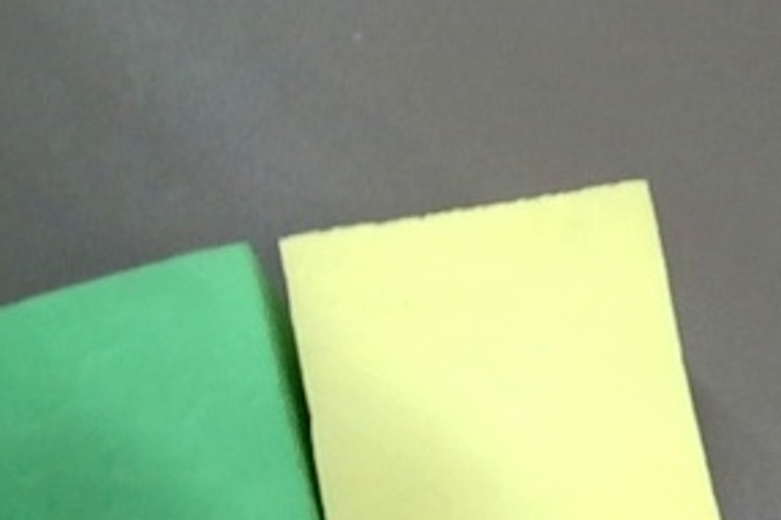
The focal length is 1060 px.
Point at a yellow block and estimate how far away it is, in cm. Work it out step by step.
Pixel: (493, 358)
Endpoints: (313, 439), (685, 372)
Apparent size = √((685 − 313)² + (439 − 372)²) = 378 px
True size ≈ 5.9 cm
Depth = focal length × true size ÷ apparent size = 1060 × 5.9 ÷ 378 = 16.5 cm
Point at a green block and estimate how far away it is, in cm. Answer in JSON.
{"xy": [93, 442], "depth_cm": 15.8}
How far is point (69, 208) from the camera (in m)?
0.23
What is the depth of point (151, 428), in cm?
15.9
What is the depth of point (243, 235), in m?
0.23
